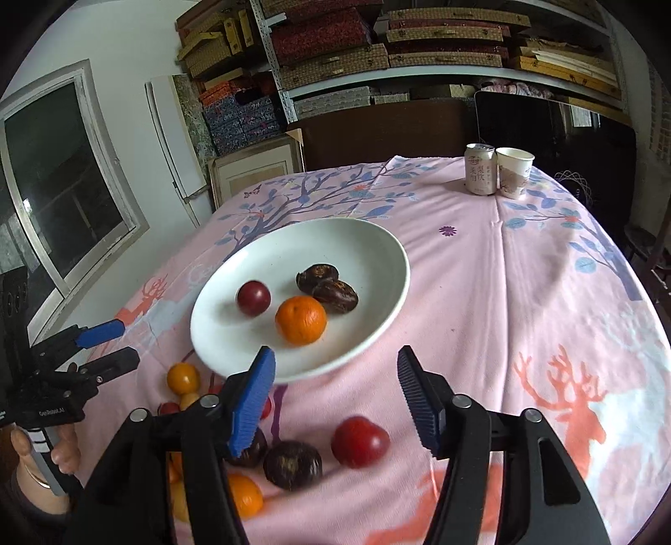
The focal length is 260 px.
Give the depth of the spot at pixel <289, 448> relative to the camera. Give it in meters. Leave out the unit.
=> 0.15
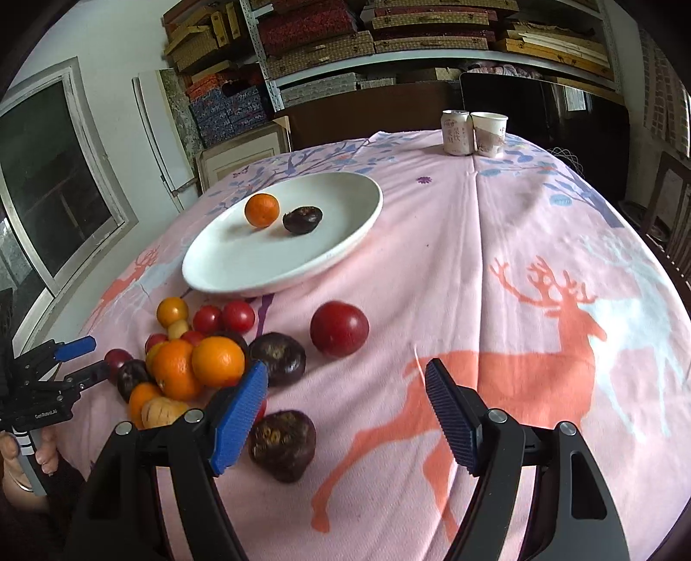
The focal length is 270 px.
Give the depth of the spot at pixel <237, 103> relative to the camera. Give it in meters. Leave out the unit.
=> 1.16
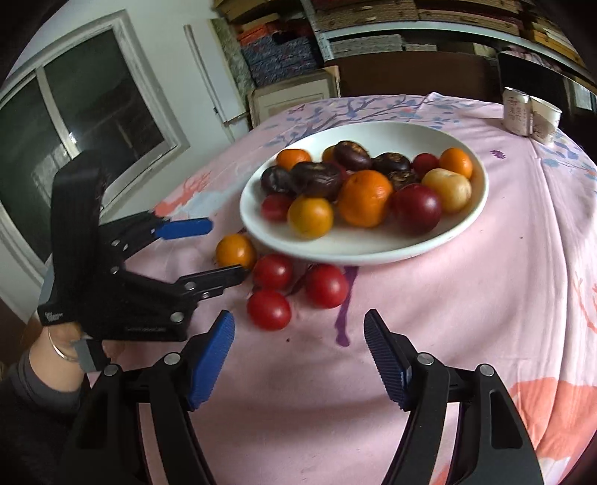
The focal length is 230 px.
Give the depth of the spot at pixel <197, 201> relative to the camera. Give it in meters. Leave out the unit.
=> 0.35
